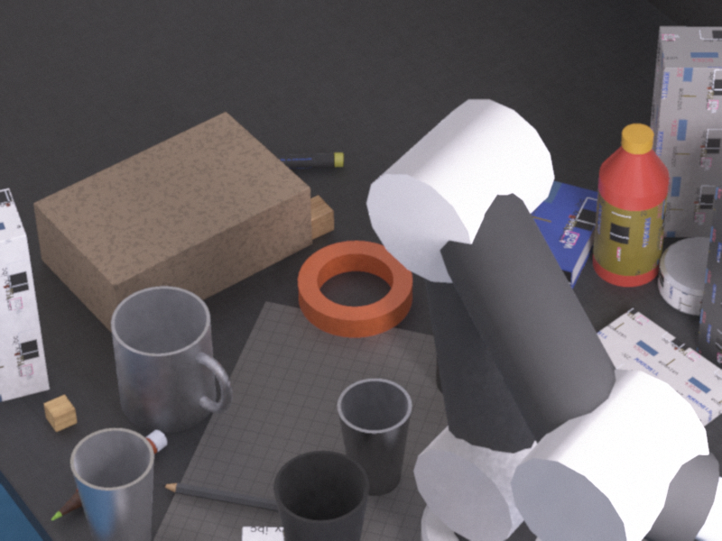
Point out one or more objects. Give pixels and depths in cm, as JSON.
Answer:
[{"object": "box", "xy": [689, 125], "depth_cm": 231.6}, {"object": "cube", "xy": [60, 413], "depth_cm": 222.4}]

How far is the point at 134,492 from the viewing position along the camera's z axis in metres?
2.05

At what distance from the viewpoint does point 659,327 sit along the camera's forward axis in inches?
90.73

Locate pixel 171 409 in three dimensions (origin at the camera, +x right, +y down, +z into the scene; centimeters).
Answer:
(-17.7, 13.0, 221.0)

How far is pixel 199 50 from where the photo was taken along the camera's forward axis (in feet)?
8.70

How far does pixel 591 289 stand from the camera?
7.762 ft

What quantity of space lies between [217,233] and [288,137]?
0.26 meters

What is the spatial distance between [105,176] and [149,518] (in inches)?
16.77

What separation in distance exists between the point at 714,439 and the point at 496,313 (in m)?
0.51

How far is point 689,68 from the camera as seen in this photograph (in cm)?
226.7

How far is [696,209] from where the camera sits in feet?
7.85

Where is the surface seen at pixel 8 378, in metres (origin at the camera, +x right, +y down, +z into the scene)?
(-0.334, 0.102, 2.247)

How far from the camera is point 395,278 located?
2.35 m

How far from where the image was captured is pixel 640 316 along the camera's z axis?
91.20 inches

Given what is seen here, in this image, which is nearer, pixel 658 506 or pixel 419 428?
pixel 658 506

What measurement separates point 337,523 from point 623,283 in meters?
0.49

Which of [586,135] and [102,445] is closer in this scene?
[102,445]

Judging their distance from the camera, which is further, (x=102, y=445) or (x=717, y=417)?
(x=717, y=417)
